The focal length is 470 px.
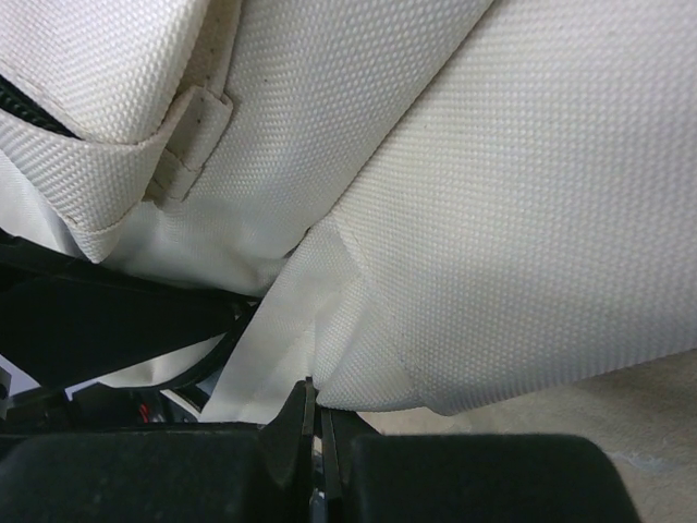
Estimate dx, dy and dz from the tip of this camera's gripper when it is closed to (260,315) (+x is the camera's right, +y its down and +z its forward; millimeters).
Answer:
(-18, -21, 0)

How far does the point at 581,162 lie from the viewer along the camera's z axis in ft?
0.25

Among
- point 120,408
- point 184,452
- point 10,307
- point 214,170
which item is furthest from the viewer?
point 120,408

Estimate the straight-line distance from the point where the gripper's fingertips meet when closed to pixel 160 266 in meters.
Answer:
0.06

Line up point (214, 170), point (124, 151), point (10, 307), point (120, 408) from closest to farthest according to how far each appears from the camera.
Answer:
point (124, 151) < point (214, 170) < point (10, 307) < point (120, 408)

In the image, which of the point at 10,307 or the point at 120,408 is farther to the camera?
the point at 120,408

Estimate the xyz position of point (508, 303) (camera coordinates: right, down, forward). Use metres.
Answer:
(0.029, 0.008, 0.087)

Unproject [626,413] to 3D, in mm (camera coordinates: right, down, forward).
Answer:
(72, 39, 124)

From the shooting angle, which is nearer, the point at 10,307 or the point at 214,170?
the point at 214,170

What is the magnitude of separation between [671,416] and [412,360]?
0.224 ft

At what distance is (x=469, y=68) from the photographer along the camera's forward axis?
0.274 ft

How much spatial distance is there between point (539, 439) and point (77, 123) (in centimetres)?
7.7

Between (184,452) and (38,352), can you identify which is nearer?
(184,452)

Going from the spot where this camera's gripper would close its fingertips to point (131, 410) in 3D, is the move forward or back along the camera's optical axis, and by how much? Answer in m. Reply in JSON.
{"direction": "forward", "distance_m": 0.232}

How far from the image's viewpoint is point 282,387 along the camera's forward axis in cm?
15.1

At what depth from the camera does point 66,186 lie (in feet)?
0.26

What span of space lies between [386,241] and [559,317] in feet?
0.13

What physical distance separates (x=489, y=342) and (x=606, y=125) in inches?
1.65

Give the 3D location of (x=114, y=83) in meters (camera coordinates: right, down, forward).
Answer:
(-0.036, -0.027, 0.071)

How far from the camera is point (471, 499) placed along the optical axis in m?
0.03

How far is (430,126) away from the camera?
92 mm

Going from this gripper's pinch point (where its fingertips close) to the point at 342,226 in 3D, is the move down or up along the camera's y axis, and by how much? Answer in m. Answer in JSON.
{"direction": "up", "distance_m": 0.046}

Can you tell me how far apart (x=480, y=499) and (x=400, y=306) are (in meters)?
0.07

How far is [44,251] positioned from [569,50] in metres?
0.15

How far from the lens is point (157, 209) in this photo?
119 mm

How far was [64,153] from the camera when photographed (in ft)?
0.24

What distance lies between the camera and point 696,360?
10.9cm
